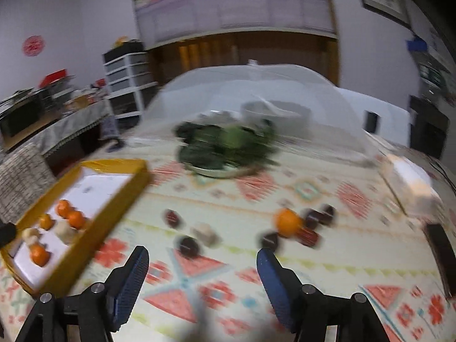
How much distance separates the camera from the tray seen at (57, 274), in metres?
Approximately 0.180 m.
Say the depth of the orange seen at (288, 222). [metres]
Close to 0.210 m.
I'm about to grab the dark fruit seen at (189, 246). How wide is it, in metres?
0.026 m wide.
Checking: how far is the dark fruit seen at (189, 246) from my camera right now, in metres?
Approximately 0.218 m.
